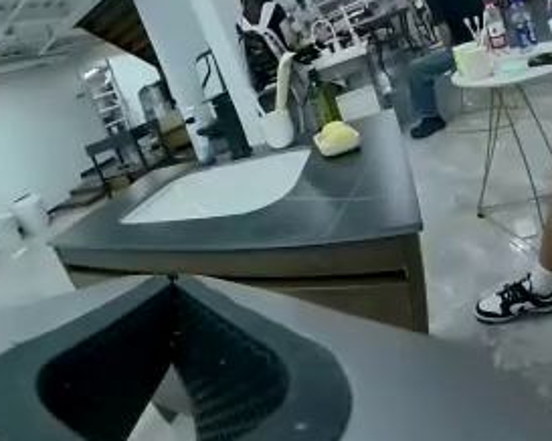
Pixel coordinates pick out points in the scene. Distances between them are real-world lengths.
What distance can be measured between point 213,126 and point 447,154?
1.822 metres

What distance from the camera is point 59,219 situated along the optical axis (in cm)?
365.9

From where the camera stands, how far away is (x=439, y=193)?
172.3 cm

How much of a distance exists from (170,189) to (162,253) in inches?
12.92

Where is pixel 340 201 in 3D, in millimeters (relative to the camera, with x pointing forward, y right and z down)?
(449, 90, -25)

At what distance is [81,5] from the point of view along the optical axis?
2730 mm

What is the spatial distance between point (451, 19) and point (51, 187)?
534.5 cm

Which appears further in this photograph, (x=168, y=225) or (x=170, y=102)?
(x=170, y=102)

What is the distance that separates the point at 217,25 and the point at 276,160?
2.537 metres

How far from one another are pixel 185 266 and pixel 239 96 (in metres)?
2.699

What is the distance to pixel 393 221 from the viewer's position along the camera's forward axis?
37.0cm

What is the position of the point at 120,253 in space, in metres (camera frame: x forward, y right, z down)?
(0.553, -0.292, 0.078)

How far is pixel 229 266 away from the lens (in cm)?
46.3

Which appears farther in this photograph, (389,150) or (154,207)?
(154,207)

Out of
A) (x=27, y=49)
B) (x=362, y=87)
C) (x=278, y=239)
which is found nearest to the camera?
(x=278, y=239)

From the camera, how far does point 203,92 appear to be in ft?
11.188

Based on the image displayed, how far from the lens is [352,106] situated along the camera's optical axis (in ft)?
7.996

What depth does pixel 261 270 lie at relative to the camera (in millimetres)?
449

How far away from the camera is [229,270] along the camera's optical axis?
18.47 inches

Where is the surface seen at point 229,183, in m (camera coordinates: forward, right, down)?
(0.691, -0.102, -0.082)

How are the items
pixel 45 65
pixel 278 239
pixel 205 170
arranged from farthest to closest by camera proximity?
pixel 45 65
pixel 205 170
pixel 278 239

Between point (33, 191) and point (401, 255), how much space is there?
5.049 metres

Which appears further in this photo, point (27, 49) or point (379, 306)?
point (27, 49)
